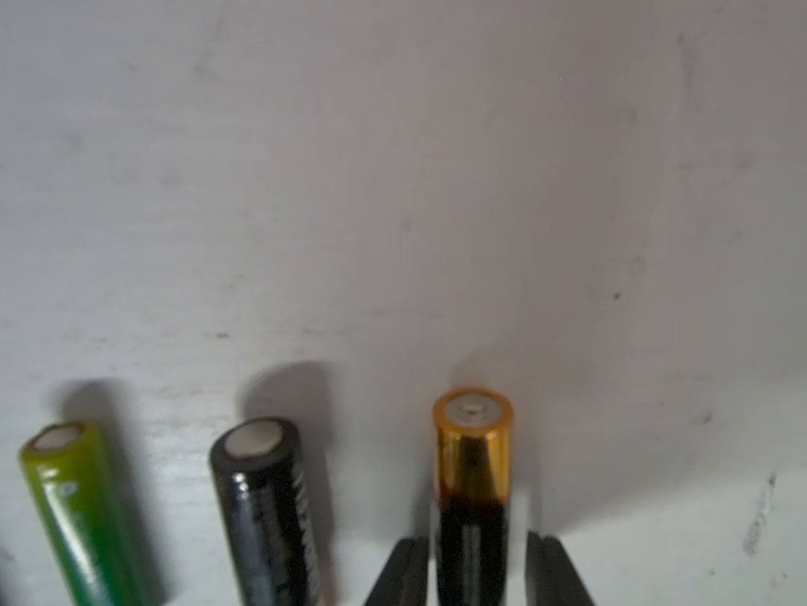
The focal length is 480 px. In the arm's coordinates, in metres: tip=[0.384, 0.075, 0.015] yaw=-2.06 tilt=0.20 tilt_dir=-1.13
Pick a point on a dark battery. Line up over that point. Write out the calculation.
Dark battery: at (254, 454)
Spot straight below the gripper: (472, 563)
Gap right in the image: about -0.035 m
Gap up in the image: about 0.031 m
Image right, in the arm's axes = (cos(yaw), sin(yaw)) = (cos(-2.06), sin(-2.06)) = (-0.470, -0.883)
Image up, in the arm's axes = (-sin(yaw), cos(yaw)) = (0.883, -0.470)
Move = gap right * image right + gap up * image up = -0.035 * (-0.470, -0.883) + 0.031 * (0.883, -0.470) = (0.044, 0.016) m
Target = tip + move = (0.384, 0.075) + (0.044, 0.016) = (0.428, 0.091) m
Length of the move = sqrt(0.044^2 + 0.016^2) = 0.047 m
Already lined up (within 0.02 m)? 0.047 >= 0.02, so no
